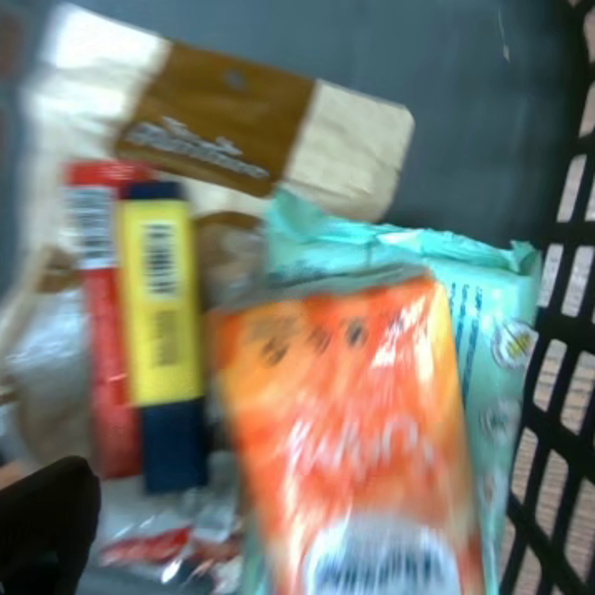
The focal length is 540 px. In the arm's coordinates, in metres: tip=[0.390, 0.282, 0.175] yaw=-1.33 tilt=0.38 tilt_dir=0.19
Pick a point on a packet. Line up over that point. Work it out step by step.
Packet: at (336, 361)
Where the gripper would land: (370, 446)
Gap right in the image ≈ -0.008 m
Gap up in the image ≈ 0.018 m
Image right, in the arm's axes = (cos(yaw), sin(yaw)) = (cos(-1.33), sin(-1.33)) = (0.238, -0.971)
Image up, in the arm's axes = (-sin(yaw), cos(yaw)) = (0.971, 0.238)
Move = gap right × image right + gap up × image up = -0.008 × (0.238, -0.971) + 0.018 × (0.971, 0.238) = (0.016, 0.012) m
New position = tip + move = (0.390, 0.282) + (0.016, 0.012) = (0.406, 0.294) m
Distance to move = √(0.016² + 0.012²) = 0.02000 m
Lined up before the move (within 0.02 m)? 0.02000 ≥ 0.02, so no
